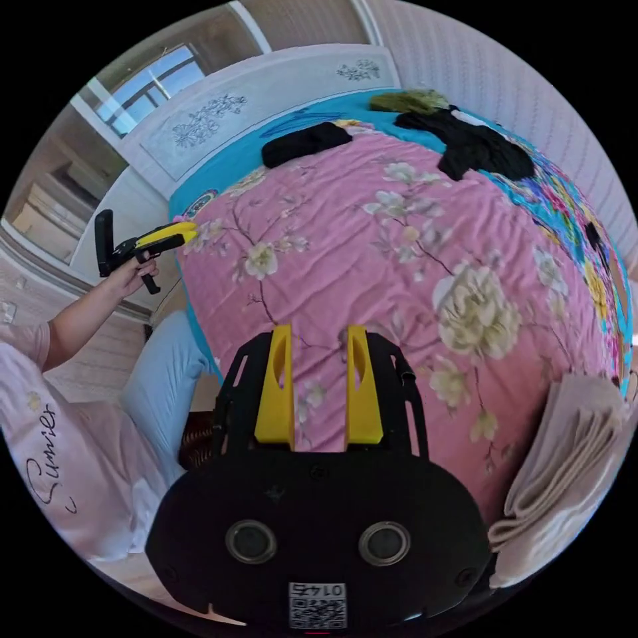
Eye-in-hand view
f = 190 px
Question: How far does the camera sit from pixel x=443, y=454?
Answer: The range from the camera to pixel x=443, y=454 is 19.6 centimeters.

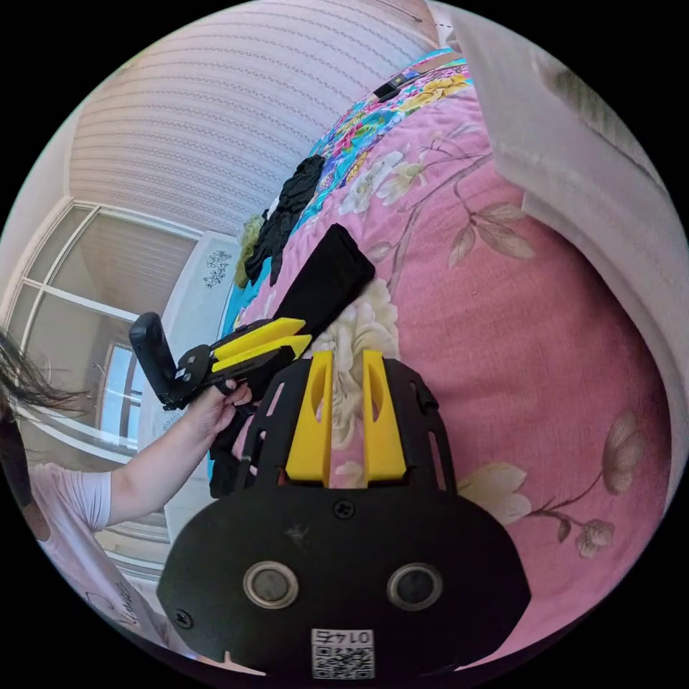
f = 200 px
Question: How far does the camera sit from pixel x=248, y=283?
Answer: The range from the camera to pixel x=248, y=283 is 98.9 centimeters.

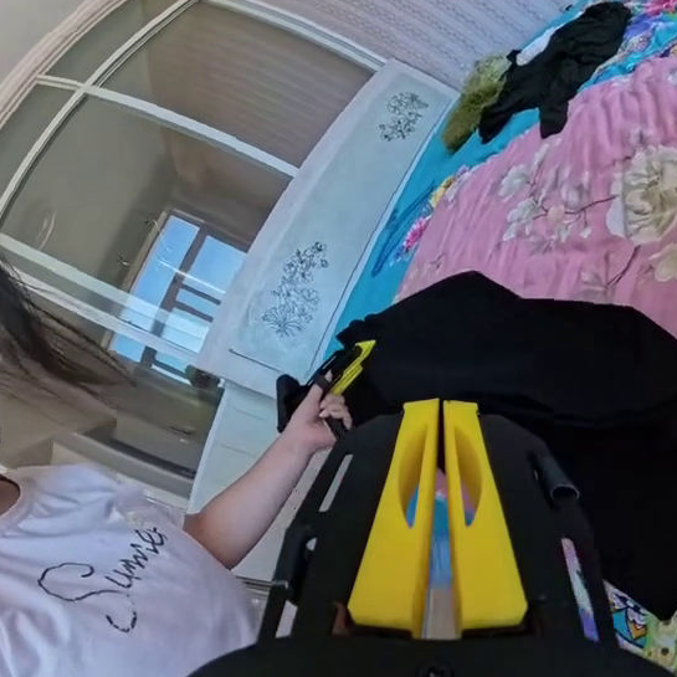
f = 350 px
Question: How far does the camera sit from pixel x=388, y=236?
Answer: The range from the camera to pixel x=388, y=236 is 146.9 centimeters.

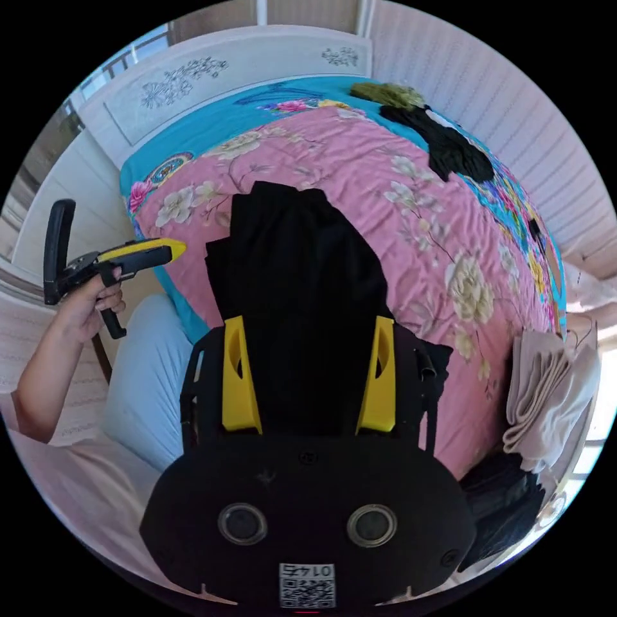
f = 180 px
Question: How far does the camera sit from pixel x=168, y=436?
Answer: The range from the camera to pixel x=168, y=436 is 22.7 centimeters.

